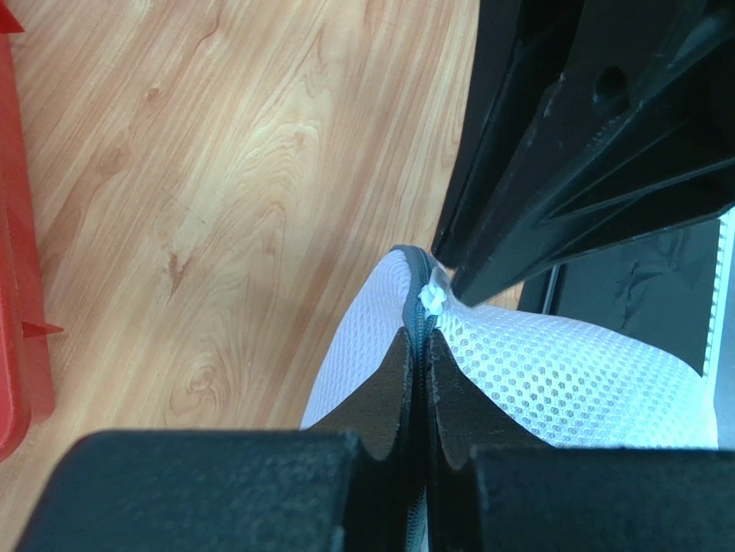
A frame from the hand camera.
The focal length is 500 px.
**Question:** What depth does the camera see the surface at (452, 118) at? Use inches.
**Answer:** 13.6

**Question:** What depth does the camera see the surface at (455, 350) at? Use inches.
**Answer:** 5.7

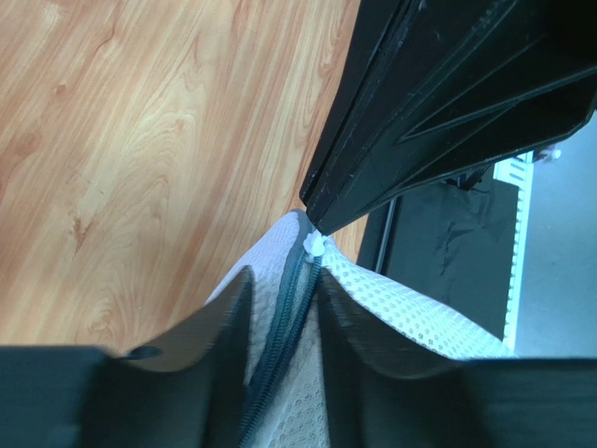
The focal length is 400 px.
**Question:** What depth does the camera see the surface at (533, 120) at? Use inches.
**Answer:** 4.5

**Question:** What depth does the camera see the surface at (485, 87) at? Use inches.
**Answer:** 4.0

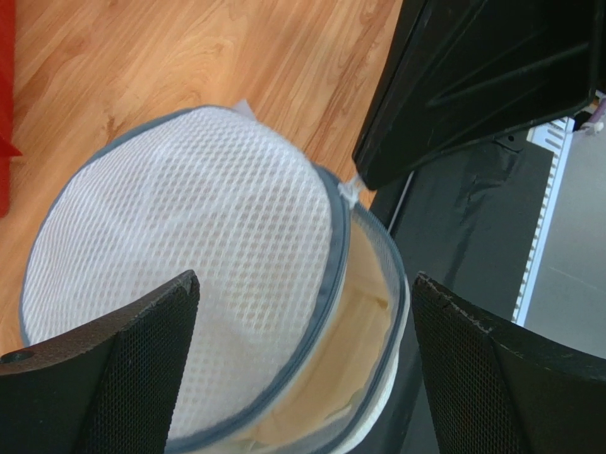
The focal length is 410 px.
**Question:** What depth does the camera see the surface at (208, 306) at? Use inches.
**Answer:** 6.4

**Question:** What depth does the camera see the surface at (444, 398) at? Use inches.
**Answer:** 4.4

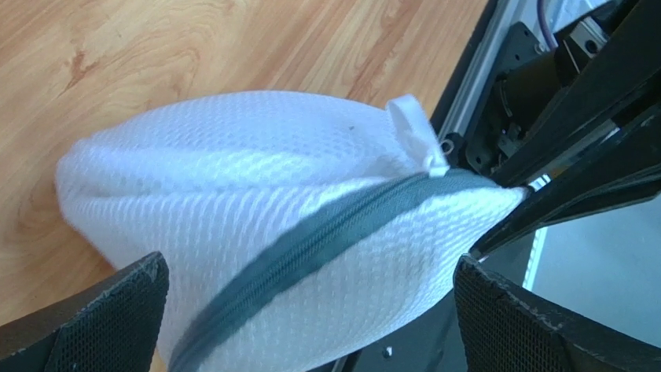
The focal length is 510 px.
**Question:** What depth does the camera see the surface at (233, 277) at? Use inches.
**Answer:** 5.8

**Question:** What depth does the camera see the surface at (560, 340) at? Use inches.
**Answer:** 3.5

